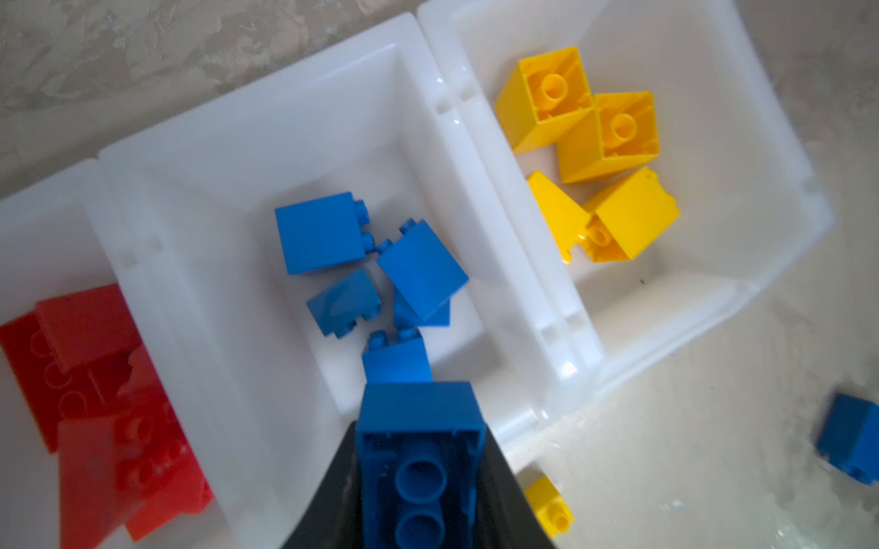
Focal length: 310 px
Would a leftward move of the gripper carry it away from the small blue brick seen at (349, 300)? Reply YES or NO.
NO
In the camera view, which way is the small blue brick seen at (349, 300) from the yellow lego seen at (545, 99): left or right?
left
Will moving the gripper forward by 0.05m overshoot the small blue brick seen at (349, 300) at the fingertips? Reply YES or NO.
NO
